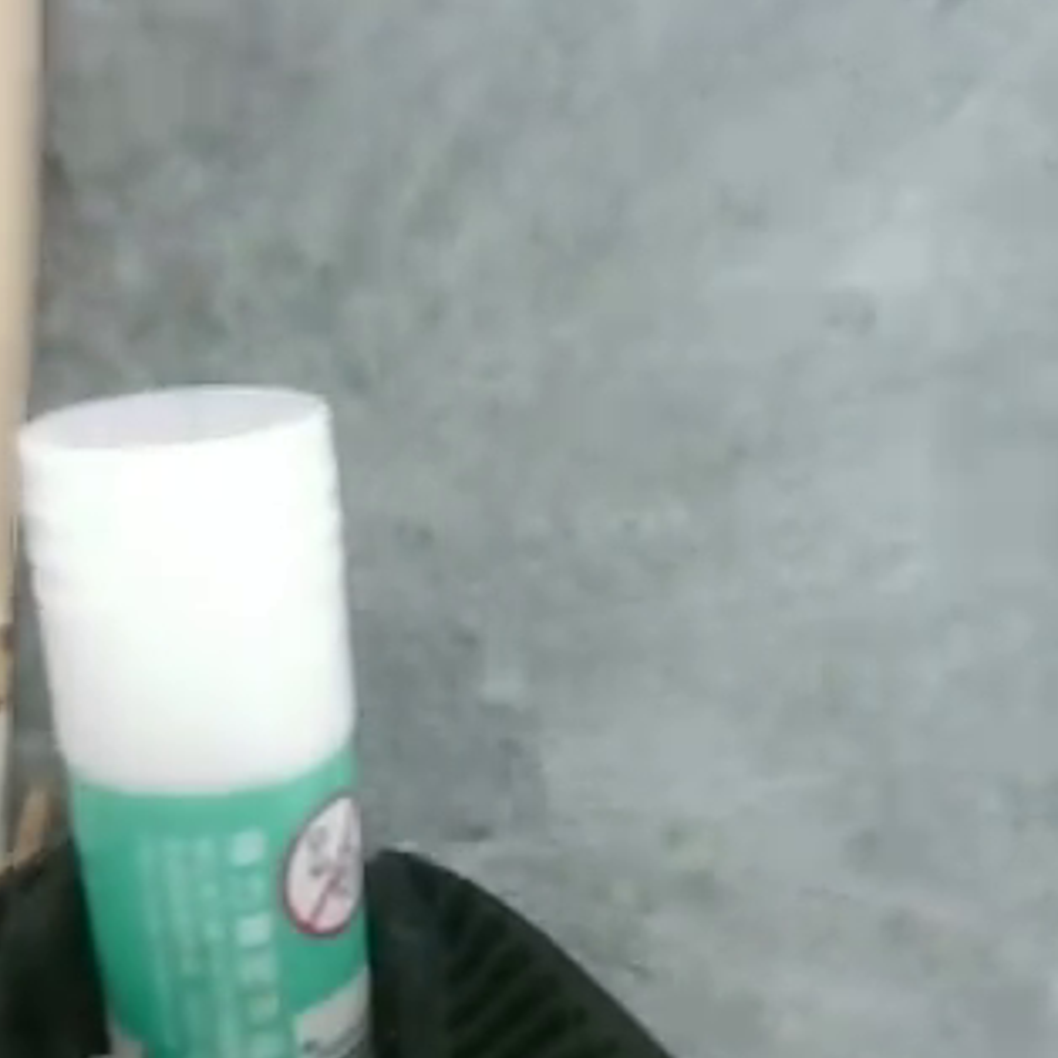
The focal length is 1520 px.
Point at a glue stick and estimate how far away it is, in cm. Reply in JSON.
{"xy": [183, 534], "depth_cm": 10.4}
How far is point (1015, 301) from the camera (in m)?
0.116
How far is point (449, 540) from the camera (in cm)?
12.2
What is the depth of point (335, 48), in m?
0.108
